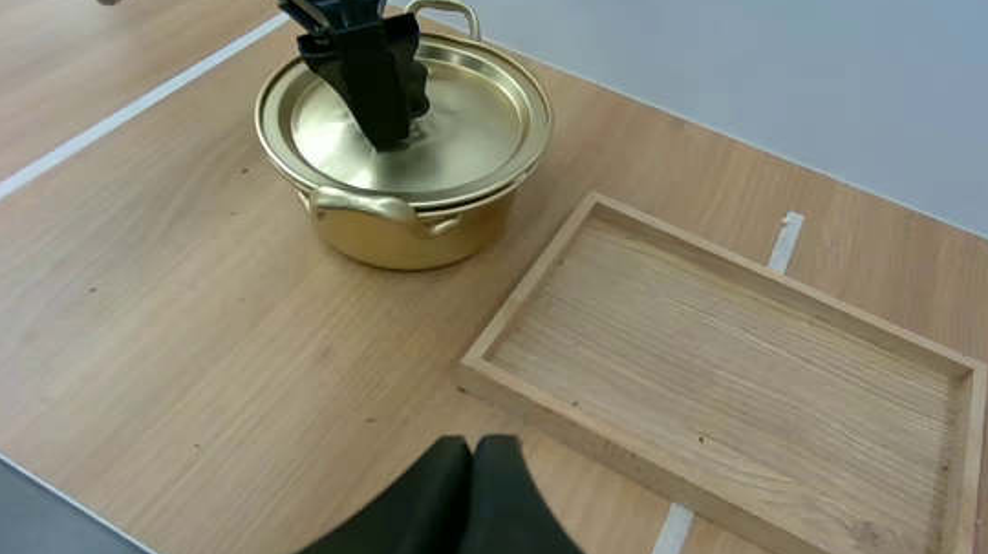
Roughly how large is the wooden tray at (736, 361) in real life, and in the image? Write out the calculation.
Real size ≈ 26.2 cm
Opposite edges: (525, 274), (976, 509)
Apparent size = √((976 - 525)² + (509 - 274)²) = 509 px
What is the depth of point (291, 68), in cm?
43.1
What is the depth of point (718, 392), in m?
0.39
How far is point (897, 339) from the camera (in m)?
0.42
